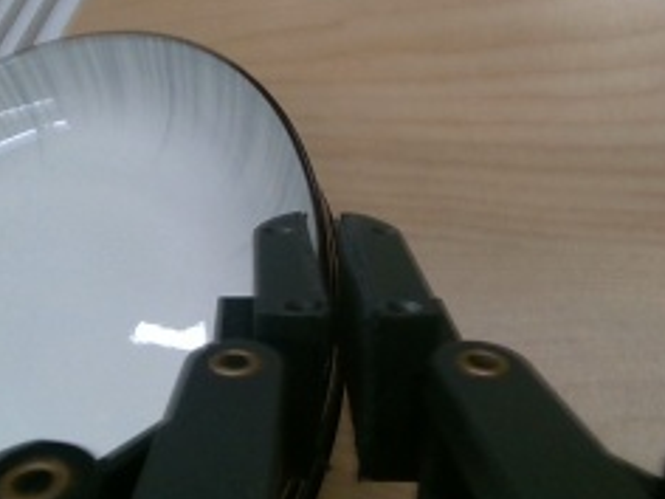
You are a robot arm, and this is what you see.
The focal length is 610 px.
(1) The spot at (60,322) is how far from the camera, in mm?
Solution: 169 mm or so.
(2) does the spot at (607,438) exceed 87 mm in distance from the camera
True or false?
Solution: true
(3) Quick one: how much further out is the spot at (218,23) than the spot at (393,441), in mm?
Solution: Approximately 154 mm.
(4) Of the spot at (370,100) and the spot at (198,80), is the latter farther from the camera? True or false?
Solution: false
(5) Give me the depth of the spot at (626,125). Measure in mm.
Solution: I'd estimate 163 mm.
